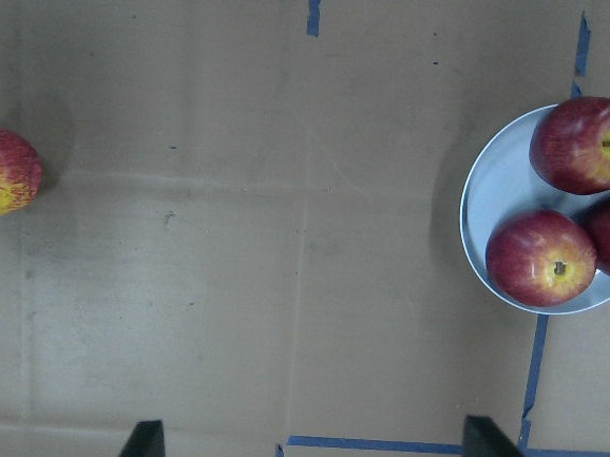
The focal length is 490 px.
- Work out how far the gripper fingertips are from the darker apple at pixel (571, 137). In centimetres, please. Number only.
= 32.9
- Work out how far the gripper fingertips are from the plate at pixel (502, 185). In centimetres, please. Number only.
= 35.3
